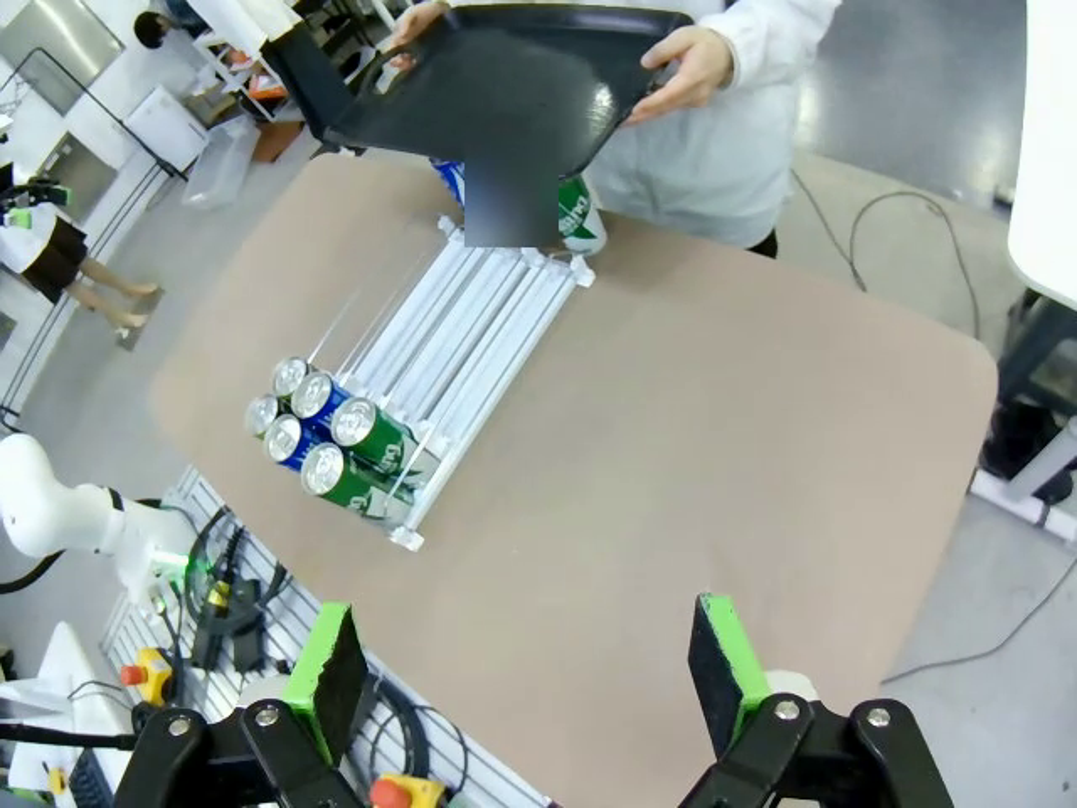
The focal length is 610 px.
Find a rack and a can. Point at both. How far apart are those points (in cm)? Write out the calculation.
Rack: pixel (443, 354), depth ≈ 75.7 cm
Can: pixel (330, 475), depth ≈ 55.5 cm
Difference across the image ≈ 15.6 cm
Depth difference = 75.7 - 55.5 = 20.2 cm
Straight-line distance = √(difference across the image² + depth difference²) = √(15.6² + 20.2²) = 25.5 cm
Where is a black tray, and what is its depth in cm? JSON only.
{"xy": [578, 79], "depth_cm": 51.7}
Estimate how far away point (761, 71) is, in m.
0.50
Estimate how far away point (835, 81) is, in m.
1.70
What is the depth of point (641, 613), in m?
0.56
